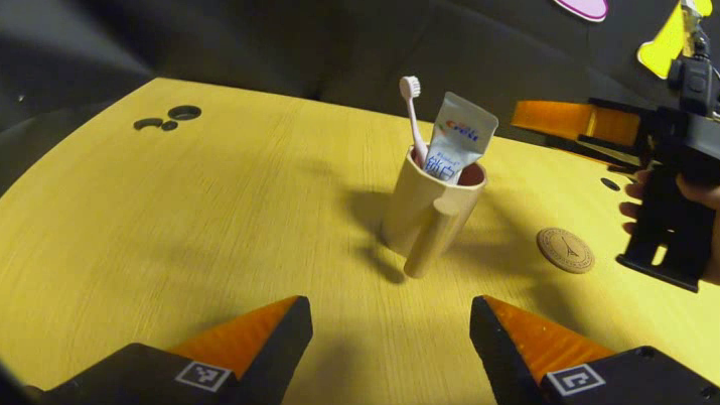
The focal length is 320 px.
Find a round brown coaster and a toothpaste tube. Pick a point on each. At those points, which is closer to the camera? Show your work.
Round brown coaster: pixel (564, 250), depth ≈ 36.6 cm
Toothpaste tube: pixel (465, 126), depth ≈ 25.0 cm
Compare the depths: 25.0 < 36.6
Closer: toothpaste tube
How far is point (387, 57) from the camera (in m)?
0.488
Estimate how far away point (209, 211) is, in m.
0.266
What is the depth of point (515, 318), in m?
0.115
